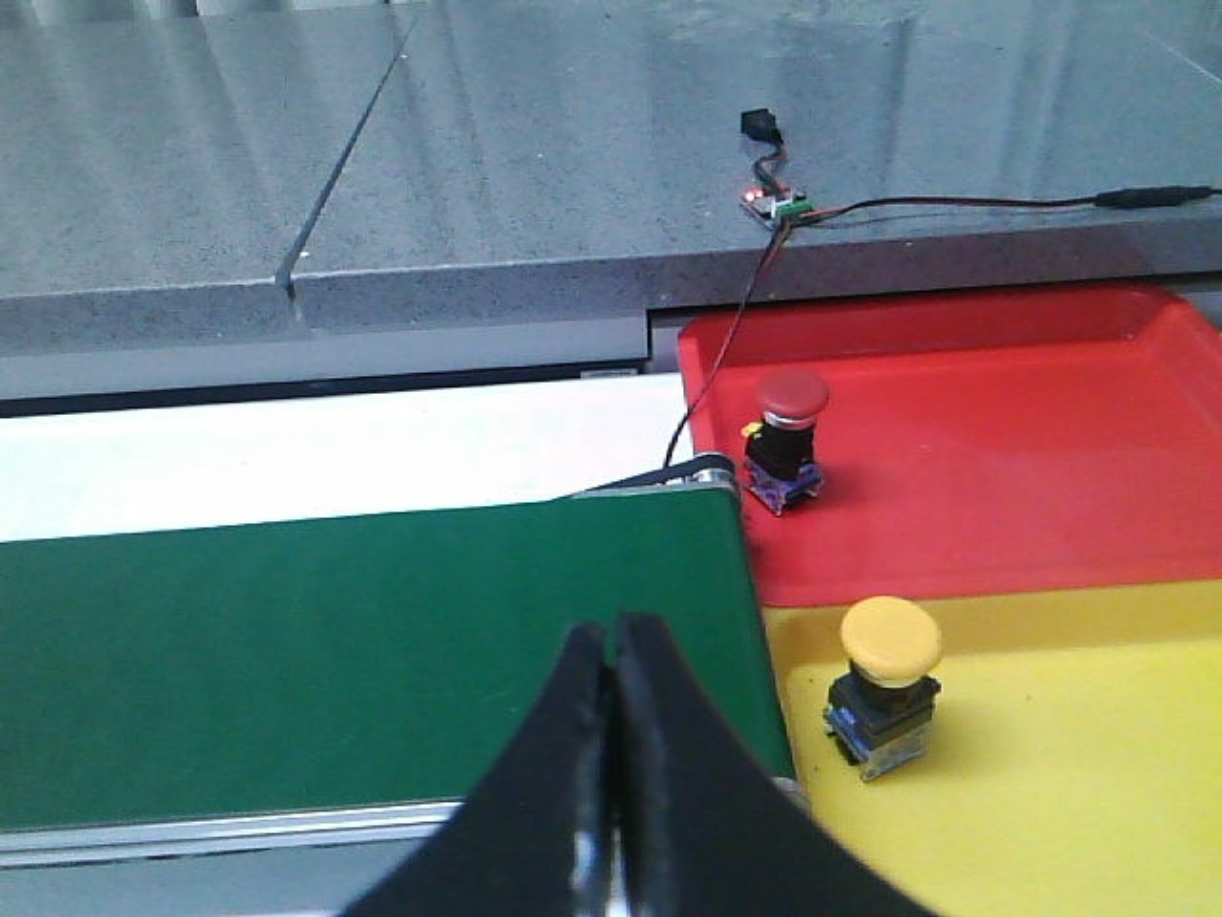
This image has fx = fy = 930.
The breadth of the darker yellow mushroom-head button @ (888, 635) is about 3.6 centimeters.
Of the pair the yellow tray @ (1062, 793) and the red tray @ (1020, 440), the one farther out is the red tray.
